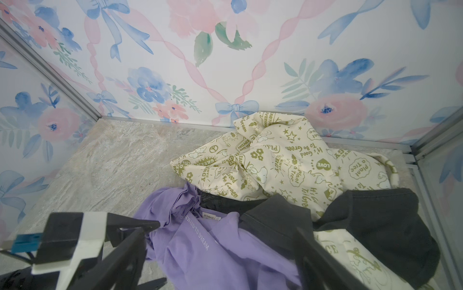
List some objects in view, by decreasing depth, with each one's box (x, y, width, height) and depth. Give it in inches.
dark gray garment: [197, 189, 69, 26], 15.8 in
cream printed fabric garment: [170, 112, 211, 109], 14.9 in
cream printed fabric garment: [331, 148, 68, 42], 14.1 in
purple sweatshirt: [134, 182, 167, 108], 13.4 in
dark gray garment: [313, 188, 127, 101], 12.1 in
dark gray garment: [238, 194, 75, 65], 11.0 in
cream printed fabric garment: [314, 229, 124, 61], 10.2 in

